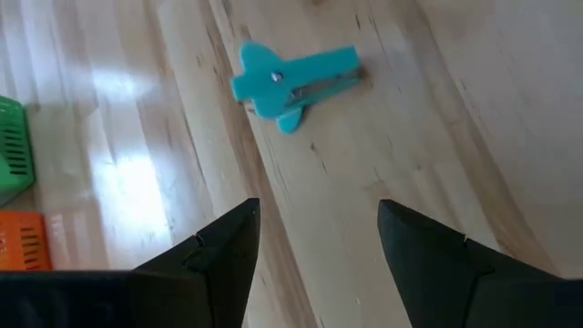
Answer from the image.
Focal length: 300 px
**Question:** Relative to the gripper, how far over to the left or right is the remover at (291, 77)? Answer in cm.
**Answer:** left by 1.1 centimeters

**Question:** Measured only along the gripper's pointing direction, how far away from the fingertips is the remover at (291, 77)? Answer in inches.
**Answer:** 1.3 inches

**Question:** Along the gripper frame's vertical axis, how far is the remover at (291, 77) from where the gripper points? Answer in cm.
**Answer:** up by 4.8 centimeters

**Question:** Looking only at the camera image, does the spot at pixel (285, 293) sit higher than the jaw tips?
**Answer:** no

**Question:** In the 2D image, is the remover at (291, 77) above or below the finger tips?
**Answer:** above

